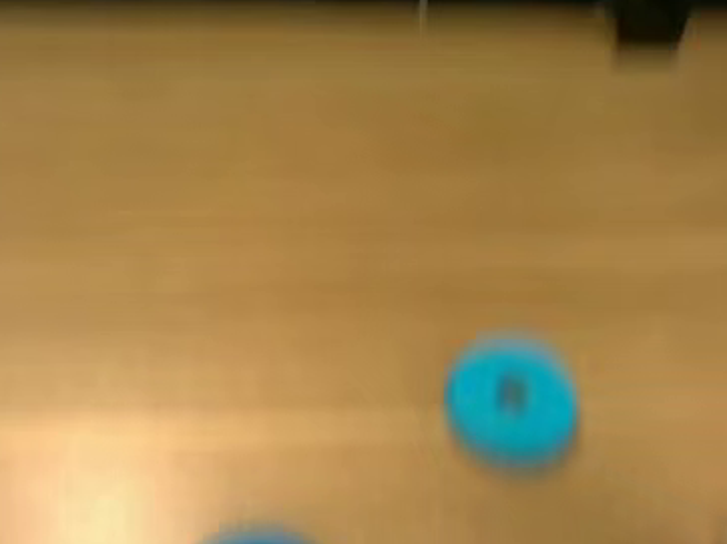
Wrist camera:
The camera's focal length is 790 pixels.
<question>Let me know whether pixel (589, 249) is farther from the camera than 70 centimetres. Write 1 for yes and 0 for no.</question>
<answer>0</answer>
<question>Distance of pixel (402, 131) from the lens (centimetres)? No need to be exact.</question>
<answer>approximately 50 centimetres</answer>
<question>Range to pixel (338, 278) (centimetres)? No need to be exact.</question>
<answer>approximately 42 centimetres</answer>
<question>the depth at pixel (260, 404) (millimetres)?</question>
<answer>approximately 365 millimetres</answer>
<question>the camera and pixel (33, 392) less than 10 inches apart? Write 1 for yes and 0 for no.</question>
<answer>0</answer>
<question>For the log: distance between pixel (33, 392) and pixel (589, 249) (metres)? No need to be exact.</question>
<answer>approximately 0.30 metres</answer>
